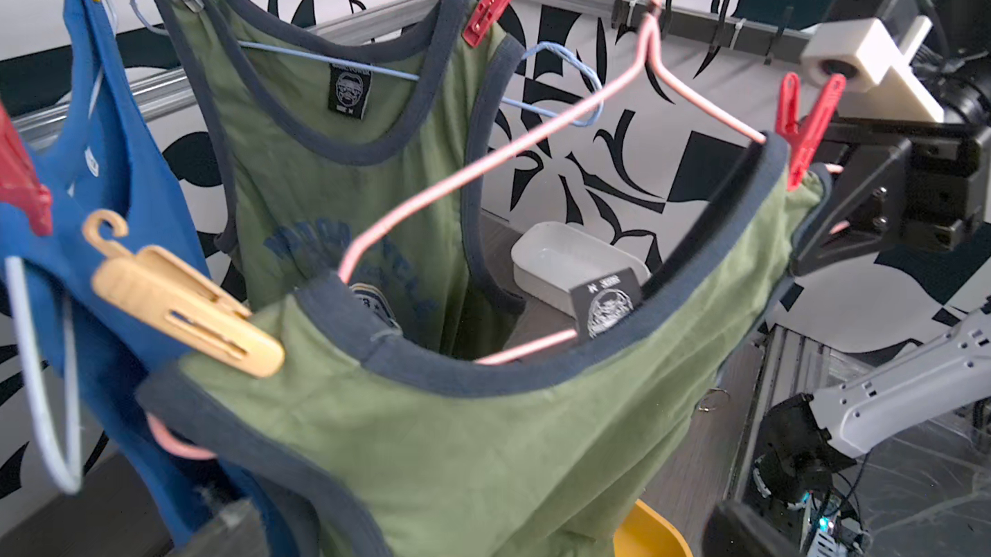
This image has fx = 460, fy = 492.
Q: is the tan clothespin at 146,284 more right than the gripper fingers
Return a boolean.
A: False
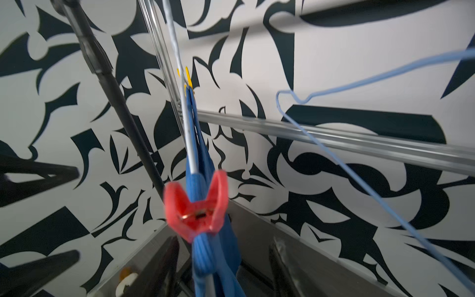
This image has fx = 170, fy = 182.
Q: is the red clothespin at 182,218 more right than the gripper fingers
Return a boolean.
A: False
